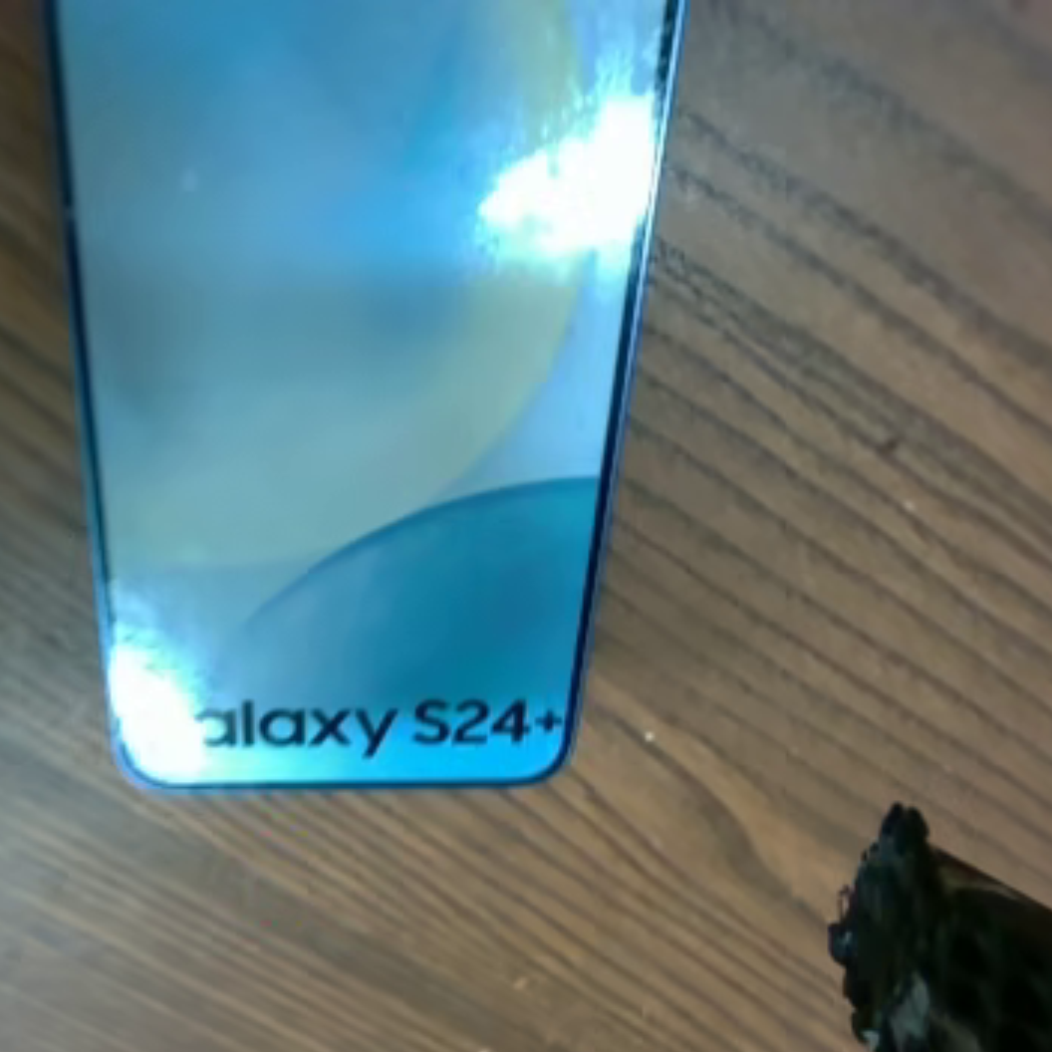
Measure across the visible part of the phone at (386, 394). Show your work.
Actual span ≈ 7.4 cm
Opposite edges: (79, 394), (626, 394)
Span in the image = 626 - 79 = 547 px
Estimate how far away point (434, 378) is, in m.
0.132
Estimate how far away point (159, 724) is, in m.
0.153
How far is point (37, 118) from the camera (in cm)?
12.1
